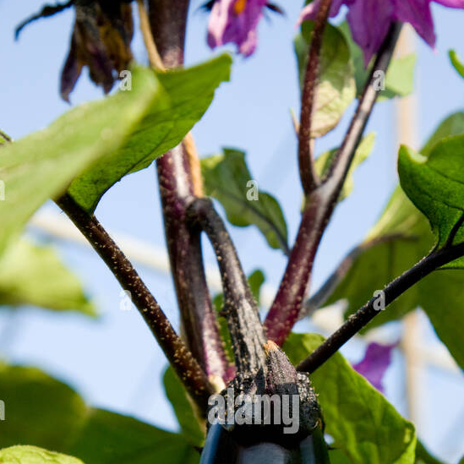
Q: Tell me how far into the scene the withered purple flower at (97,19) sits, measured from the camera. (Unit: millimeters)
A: ~557 millimeters.
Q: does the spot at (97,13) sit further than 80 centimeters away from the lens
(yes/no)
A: No.
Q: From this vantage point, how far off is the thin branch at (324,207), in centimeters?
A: ~53.0 centimeters.
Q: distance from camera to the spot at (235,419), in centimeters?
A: ~42.3 centimeters.
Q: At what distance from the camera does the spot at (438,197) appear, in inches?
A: ~16.8 inches.
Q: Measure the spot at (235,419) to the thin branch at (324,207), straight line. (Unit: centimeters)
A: ~13.5 centimeters.
